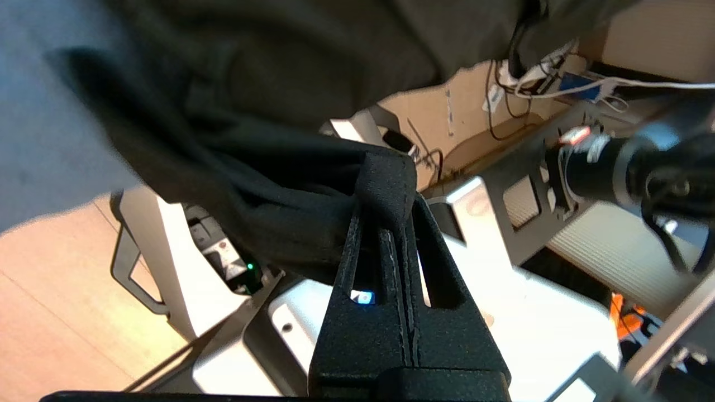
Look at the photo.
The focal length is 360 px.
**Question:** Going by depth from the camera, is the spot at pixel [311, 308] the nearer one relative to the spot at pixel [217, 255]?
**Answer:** Yes

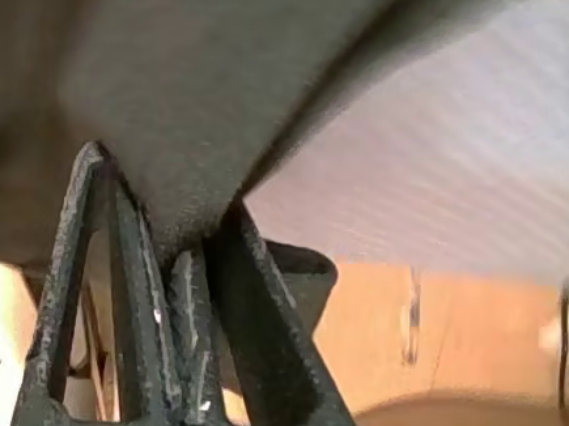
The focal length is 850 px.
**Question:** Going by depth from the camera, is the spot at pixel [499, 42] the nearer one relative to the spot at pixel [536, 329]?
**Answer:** Yes

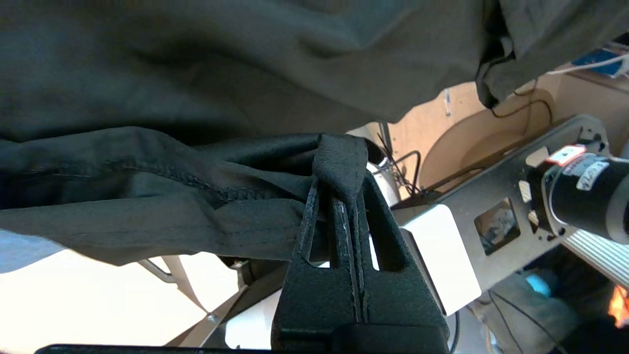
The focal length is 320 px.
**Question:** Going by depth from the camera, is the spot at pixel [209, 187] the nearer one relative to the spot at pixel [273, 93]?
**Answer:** Yes

